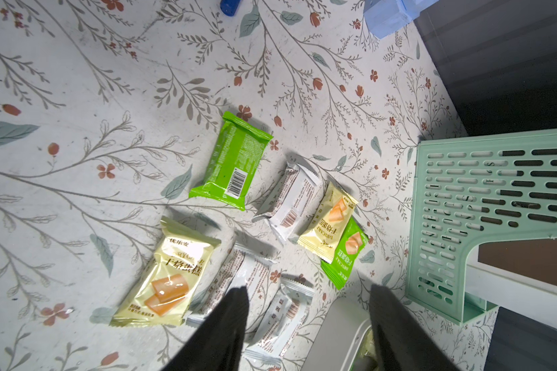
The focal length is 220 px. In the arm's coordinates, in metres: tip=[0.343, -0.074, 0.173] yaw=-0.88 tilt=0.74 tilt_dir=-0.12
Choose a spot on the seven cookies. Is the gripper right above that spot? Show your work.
Seven cookies: pixel (290, 196)
Where the gripper would land: (219, 227)
Error right in the image ≈ 0.068 m
Error up in the image ≈ 0.028 m
Image right, in the arm's axes = (cos(yaw), sin(yaw)) = (cos(-0.88), sin(-0.88)) = (0.637, -0.771)
Image up, in the arm's axes = (-sin(yaw), cos(yaw)) = (0.771, 0.637)
Move = error right × image right + error up × image up = 0.068 × (0.637, -0.771) + 0.028 × (0.771, 0.637) = (0.065, -0.035) m
New position = tip + move = (0.343, -0.074) + (0.065, -0.035) = (0.408, -0.109) m
Length of the move = √(0.065² + (-0.035)²) = 0.074 m
Lined up (within 0.02 m)? 0.074 ≥ 0.02, so no
